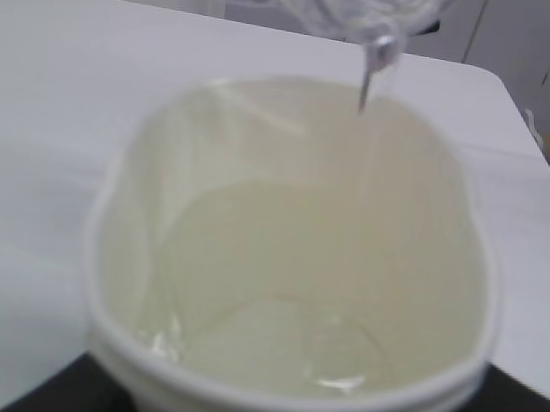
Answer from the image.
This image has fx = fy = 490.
The point at (x=477, y=136) appears at a camera distance of thirty-five centimetres.
In camera coordinates, the point at (x=34, y=295) has a depth of nineteen centimetres.
Comparing the point at (x=465, y=73) with the point at (x=294, y=295), the nearer to the camera is the point at (x=294, y=295).
In camera coordinates, the point at (x=27, y=125) has a depth of twenty-nine centimetres.
The range from the camera to the point at (x=21, y=15) is forty-three centimetres.
The distance between the lens and the point at (x=89, y=176) is twenty-six centimetres.
